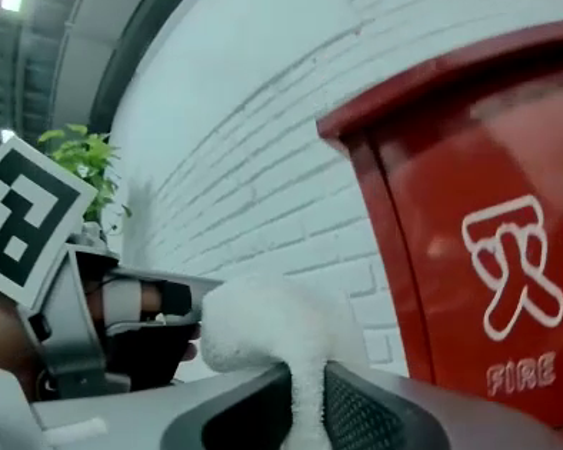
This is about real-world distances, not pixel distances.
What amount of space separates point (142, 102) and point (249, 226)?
170.0cm

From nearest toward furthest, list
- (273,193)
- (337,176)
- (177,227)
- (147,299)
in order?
(147,299) → (337,176) → (273,193) → (177,227)

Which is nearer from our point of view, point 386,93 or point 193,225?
point 386,93

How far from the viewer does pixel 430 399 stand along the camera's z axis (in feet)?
0.157

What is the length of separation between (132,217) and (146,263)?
41.9cm

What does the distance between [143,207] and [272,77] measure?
38.24 inches

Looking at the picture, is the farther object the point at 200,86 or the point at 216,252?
the point at 200,86

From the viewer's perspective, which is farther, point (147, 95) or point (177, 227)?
point (147, 95)

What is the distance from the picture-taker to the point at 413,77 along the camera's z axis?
0.112 metres

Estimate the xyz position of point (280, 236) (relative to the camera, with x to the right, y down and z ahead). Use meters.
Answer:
(-0.002, 0.025, 0.481)

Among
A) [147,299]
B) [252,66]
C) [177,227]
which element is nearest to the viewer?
[147,299]

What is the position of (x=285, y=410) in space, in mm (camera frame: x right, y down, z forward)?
(-1, 89, 82)

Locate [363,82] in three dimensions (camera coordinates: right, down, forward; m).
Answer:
(0.156, -0.297, 0.389)

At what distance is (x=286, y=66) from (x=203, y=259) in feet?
1.997

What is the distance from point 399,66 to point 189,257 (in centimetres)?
80.0

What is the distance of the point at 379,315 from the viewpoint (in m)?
0.324

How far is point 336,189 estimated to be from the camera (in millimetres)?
406

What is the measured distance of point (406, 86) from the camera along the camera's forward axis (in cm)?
11.5

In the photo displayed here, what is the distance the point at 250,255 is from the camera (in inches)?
21.20

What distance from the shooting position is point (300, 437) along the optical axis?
0.079 metres

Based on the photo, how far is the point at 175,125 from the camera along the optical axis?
94.3 centimetres

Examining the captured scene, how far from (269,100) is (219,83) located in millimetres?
323

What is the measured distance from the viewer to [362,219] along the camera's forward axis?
0.367 metres
